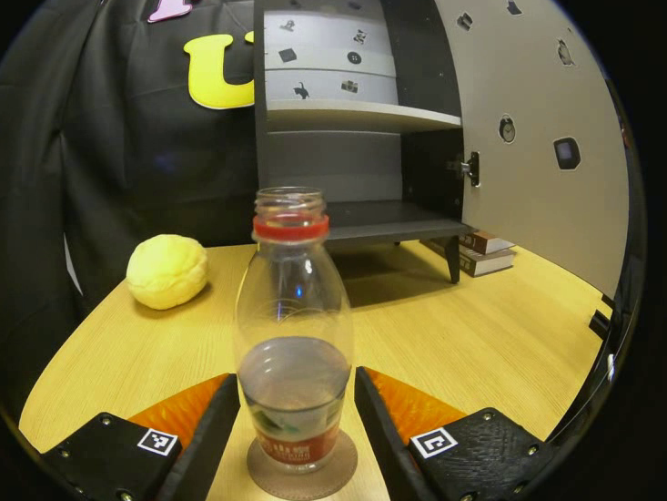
How far apart are the spot at (413, 403) and the books seen at (485, 261) in real space, point to point? Measure in cm. Roughly is fine. Reply in plain English.

roughly 55 centimeters

distance from camera to the dark cabinet seen at (353, 114)? Measure in cm. Roughly is fine. Reply in plain English.

Roughly 40 centimeters from the viewpoint.

Need depth of the wooden table seen at (490, 342) from the camera. Measure in cm. Roughly is fine. Reply in plain English.

Roughly 36 centimeters.

Camera-to-books seen at (485, 261) range? Measure in cm. Roughly is fine. Reply in plain English.

The depth is 57 centimeters.

How far is the wooden table seen at (490, 342) located from the dark cabinet seen at (353, 114)? Measure in cm. Roughly is fine. Reply in plain English.

44 centimeters

Farther one, the spot at (353, 217) or the yellow foam ball seen at (166, 270)? Reply in plain English.

The spot at (353, 217) lies farther out.

Which is farther from the spot the photo was taken from, the spot at (159, 384) or the spot at (328, 110)? Reply in plain English.

the spot at (328, 110)

How much distance separates the camera from the spot at (412, 352)? Measure in cm. Roughly is fine. Reply in plain English.

Looks like 36 centimeters.

